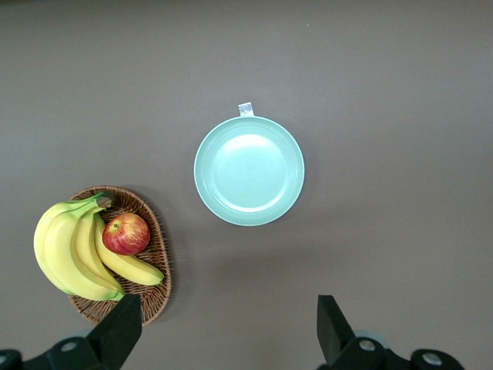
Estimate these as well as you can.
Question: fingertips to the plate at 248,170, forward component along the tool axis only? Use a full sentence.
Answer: Moving straight along its axis, the tool tip reaches the level of the plate at 248,170 after 39.4 centimetres.

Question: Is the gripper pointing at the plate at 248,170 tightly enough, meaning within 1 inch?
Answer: no

